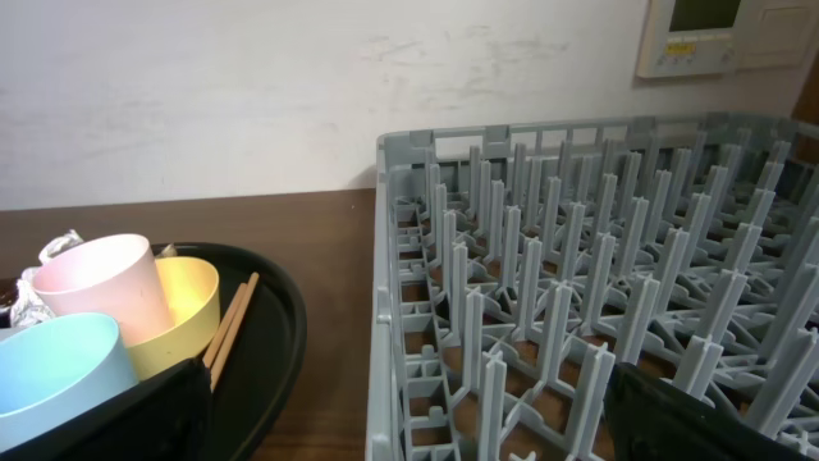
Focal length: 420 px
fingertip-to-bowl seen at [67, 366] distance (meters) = 0.27
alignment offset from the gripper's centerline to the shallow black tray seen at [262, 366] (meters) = left 0.11; down 0.16
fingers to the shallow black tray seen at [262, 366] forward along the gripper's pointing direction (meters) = 0.18
